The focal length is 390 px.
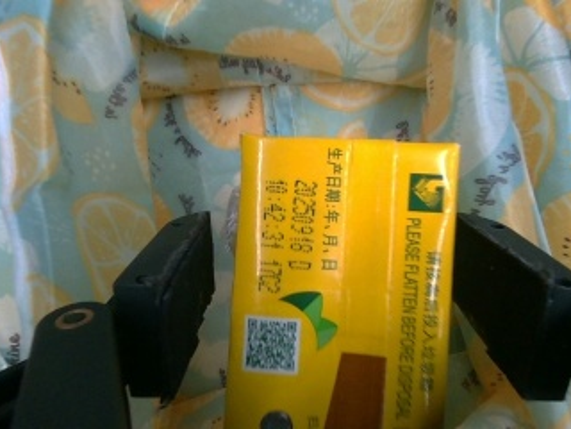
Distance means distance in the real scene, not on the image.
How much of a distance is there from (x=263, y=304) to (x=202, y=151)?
0.367ft

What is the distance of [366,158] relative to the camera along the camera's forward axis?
7.9 cm

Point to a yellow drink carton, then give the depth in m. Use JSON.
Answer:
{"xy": [345, 269], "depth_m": 0.080}

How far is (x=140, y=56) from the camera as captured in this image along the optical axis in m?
0.160

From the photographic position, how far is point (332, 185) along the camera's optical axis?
0.080 m

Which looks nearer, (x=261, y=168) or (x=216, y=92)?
(x=261, y=168)

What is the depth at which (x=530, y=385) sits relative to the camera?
0.070 meters

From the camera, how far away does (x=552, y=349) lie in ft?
0.221

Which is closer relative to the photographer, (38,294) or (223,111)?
(38,294)

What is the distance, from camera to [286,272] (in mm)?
81

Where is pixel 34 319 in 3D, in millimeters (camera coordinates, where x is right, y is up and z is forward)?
(-63, -26, 99)

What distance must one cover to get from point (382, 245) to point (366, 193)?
0.44 inches

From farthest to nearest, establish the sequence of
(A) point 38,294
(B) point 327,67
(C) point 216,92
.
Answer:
1. (C) point 216,92
2. (B) point 327,67
3. (A) point 38,294

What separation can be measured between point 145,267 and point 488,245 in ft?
0.228

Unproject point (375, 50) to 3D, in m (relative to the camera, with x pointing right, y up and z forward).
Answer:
(0.034, 0.061, 0.144)

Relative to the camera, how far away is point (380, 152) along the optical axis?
0.079 metres

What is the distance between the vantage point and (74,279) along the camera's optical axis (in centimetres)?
10.9

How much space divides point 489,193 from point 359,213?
2.17 inches
